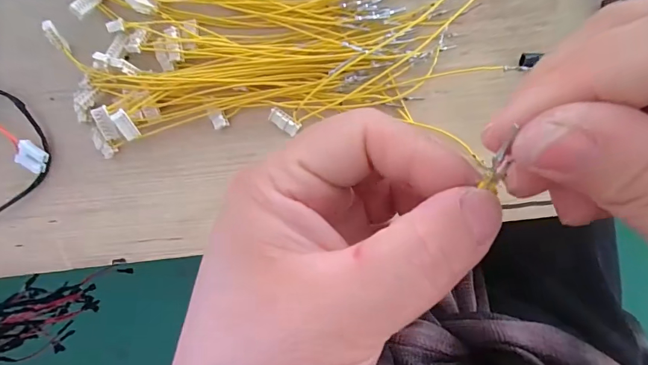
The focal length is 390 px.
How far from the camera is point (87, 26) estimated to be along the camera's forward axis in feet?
0.800

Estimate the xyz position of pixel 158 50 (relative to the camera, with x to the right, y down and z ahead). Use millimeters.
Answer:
(-101, -81, 239)

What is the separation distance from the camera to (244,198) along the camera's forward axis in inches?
4.20

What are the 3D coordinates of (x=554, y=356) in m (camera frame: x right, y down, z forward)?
(0.144, 0.108, 0.243)

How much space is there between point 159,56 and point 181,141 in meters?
0.053

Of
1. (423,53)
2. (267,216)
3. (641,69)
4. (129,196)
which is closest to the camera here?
(641,69)

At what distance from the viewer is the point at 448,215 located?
0.095m

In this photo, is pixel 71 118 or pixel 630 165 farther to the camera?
pixel 71 118

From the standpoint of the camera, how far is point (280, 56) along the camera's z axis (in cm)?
23.0

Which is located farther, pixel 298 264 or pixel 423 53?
pixel 423 53

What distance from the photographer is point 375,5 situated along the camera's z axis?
0.236m

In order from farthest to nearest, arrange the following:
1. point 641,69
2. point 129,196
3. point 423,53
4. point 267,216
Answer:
point 129,196, point 423,53, point 267,216, point 641,69

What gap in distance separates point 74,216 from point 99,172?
0.112 ft

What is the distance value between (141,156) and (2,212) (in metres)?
0.092

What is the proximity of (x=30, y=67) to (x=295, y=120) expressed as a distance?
17.6cm

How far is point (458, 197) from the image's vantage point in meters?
0.099

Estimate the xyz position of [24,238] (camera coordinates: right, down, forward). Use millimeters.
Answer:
(-194, 36, 252)

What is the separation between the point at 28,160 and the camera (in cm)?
24.3

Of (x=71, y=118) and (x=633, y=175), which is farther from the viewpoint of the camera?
(x=71, y=118)

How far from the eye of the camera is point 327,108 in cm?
23.1

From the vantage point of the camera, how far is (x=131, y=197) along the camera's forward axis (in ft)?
0.843

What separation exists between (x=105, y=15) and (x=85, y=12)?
0.011 meters

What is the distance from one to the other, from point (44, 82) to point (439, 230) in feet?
0.901
